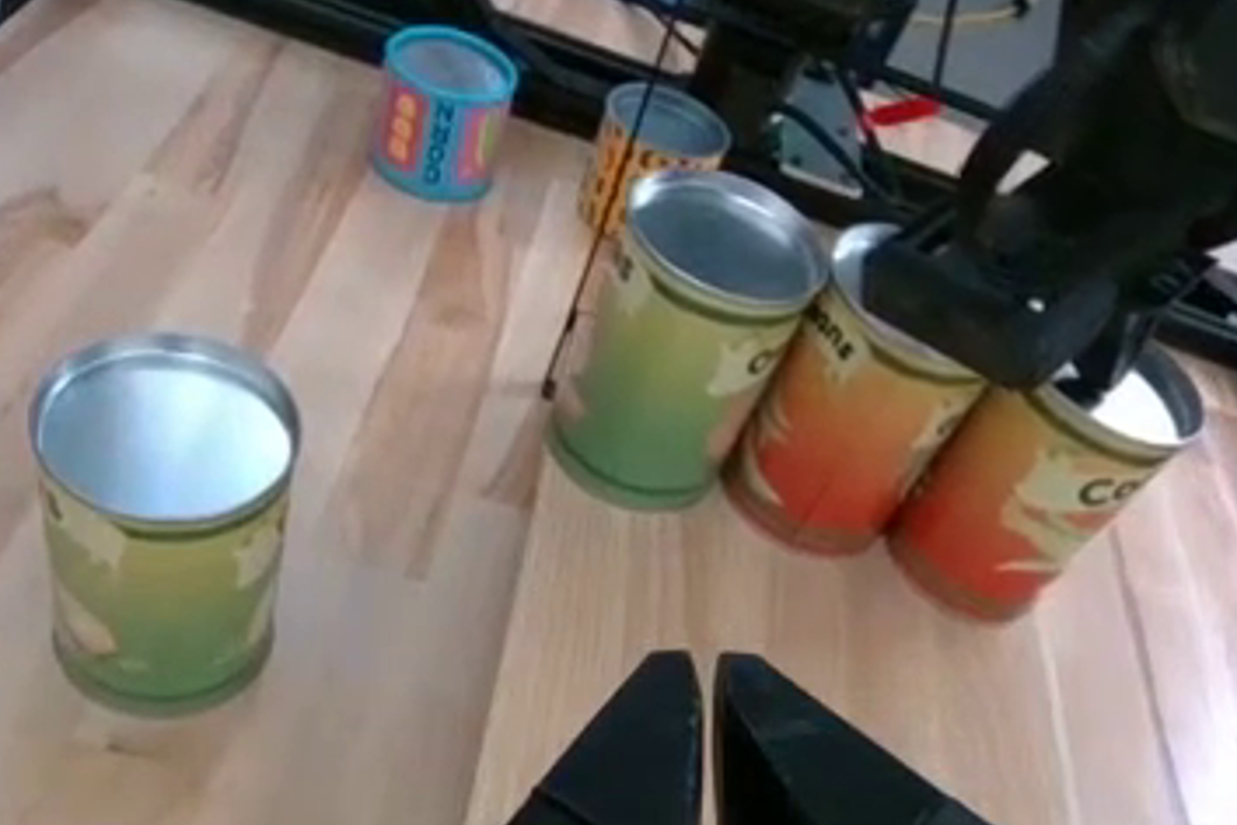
If the patterned can at <1039, 470> must end up exactly halfway across the photo, which way does it travel, left or right?
Answer:
left
Which way would a fan aimed from the patterned can at <1039, 470> at the blue can at <452, 75> push the air, right or left as seen by the camera?
Answer:
left
If you slide a card upward over the picture from the bottom, which of the patterned can at <1039, 470> or the blue can at <452, 75> disappears sooner?
Answer:
the patterned can
